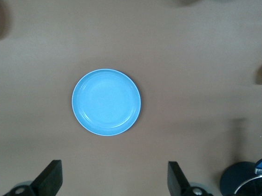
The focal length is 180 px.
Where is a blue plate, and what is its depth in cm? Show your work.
Pixel: (106, 102)
Edges: (71, 102), (140, 102)
Size in the image = 140 − 71 = 69 px
True size ≈ 20.2 cm
Distance from the camera = focal length × true size / size in the image = 180 × 20.2 / 69 = 52.7 cm
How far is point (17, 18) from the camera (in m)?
0.500
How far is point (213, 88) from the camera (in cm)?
53.2
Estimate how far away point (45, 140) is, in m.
0.573
